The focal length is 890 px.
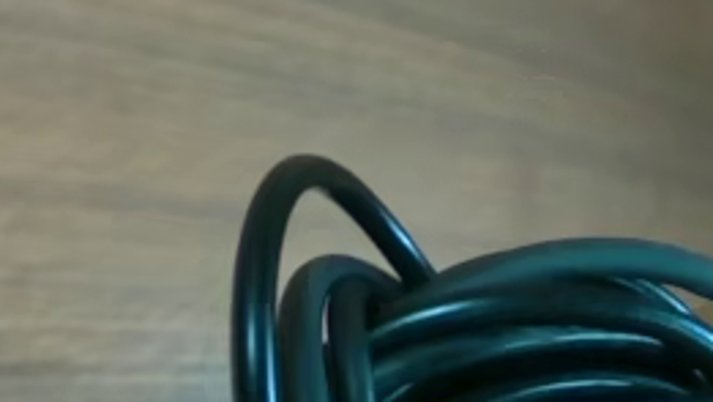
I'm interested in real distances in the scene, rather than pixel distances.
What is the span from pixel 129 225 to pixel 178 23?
0.085 meters

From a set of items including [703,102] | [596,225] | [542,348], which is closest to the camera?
[542,348]

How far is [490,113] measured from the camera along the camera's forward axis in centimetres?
43.0

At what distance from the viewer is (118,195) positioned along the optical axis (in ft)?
0.977

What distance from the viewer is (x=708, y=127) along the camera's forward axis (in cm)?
55.2

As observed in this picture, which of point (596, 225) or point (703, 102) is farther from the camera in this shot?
point (703, 102)

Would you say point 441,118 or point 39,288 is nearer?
point 39,288

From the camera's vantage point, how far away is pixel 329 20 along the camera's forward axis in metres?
0.384

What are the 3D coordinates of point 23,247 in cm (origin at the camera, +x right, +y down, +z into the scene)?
(-10.5, 1.5, 27.2)

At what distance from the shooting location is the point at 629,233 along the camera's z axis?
1.544 feet

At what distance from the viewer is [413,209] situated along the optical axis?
380mm

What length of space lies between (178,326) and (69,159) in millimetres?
67

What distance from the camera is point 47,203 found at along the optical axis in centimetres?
28.1

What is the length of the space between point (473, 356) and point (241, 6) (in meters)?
0.280

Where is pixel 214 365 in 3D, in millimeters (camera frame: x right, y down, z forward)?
(-49, 57, 300)

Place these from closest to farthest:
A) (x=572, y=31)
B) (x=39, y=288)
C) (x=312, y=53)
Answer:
(x=39, y=288) → (x=312, y=53) → (x=572, y=31)

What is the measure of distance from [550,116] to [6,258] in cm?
28.7

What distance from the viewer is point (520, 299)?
0.104 meters

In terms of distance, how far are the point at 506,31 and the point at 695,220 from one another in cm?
15.9

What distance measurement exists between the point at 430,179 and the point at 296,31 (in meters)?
0.085

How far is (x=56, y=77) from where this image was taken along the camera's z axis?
297 mm

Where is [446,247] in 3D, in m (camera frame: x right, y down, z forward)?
(0.038, 0.020, 0.386)

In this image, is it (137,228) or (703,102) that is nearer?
(137,228)
